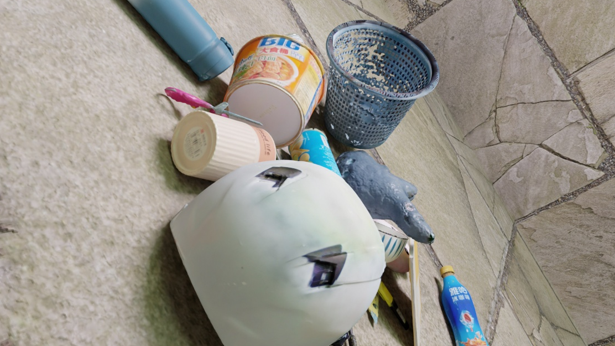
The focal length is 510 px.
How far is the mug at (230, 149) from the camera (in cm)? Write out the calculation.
Edges: (174, 129), (275, 159)
Real span across the line of sight ≈ 13.4 cm
Apparent span = √((275 - 174)² + (159 - 129)²) = 105 px
Depth = focal length · real span / apparent span = 510 · 13.4 / 105 = 65.1 cm
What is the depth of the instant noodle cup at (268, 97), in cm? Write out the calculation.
Edges: (236, 54), (312, 114)
Real span across the line of sight ≈ 14.5 cm
Apparent span = √((312 - 236)² + (114 - 54)²) = 97 px
Depth = focal length · real span / apparent span = 510 · 14.5 / 97 = 76.2 cm
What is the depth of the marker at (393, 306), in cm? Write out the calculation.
Edges: (379, 286), (408, 328)
Real span across the line of sight ≈ 8.8 cm
Apparent span = √((408 - 379)² + (328 - 286)²) = 51 px
Depth = focal length · real span / apparent span = 510 · 8.8 / 51 = 88.0 cm
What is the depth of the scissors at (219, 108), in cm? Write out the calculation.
Edges: (167, 96), (260, 122)
Real span across the line of sight ≈ 12.8 cm
Apparent span = √((260 - 167)² + (122 - 96)²) = 97 px
Depth = focal length · real span / apparent span = 510 · 12.8 / 97 = 67.3 cm
